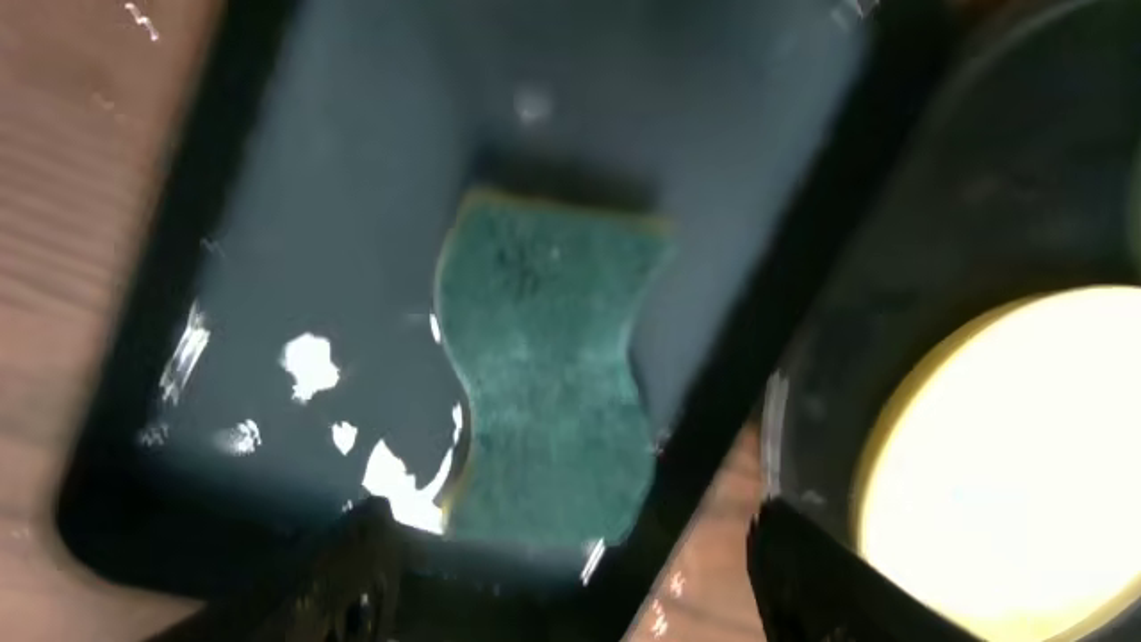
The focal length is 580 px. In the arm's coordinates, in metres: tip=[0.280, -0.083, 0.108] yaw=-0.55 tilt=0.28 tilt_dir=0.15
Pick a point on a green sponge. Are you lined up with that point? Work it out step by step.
Green sponge: at (548, 266)
Spot straight below the gripper: (511, 349)
Offset right in the picture: about 0.012 m
Offset up in the picture: about 0.026 m
Picture right, in the arm's axes = (cos(yaw), sin(yaw)) = (cos(-0.55), sin(-0.55)) = (0.853, -0.523)
Picture up, in the arm's axes = (-sin(yaw), cos(yaw)) = (0.523, 0.853)
Move = offset right * picture right + offset up * picture up = 0.012 * (0.853, -0.523) + 0.026 * (0.523, 0.853) = (0.024, 0.016) m
Target = tip + move = (0.280, -0.083) + (0.024, 0.016) = (0.304, -0.067) m
Distance to move = sqrt(0.024^2 + 0.016^2) = 0.029 m
Lined up (within 0.02 m)? 0.029 >= 0.02, so no
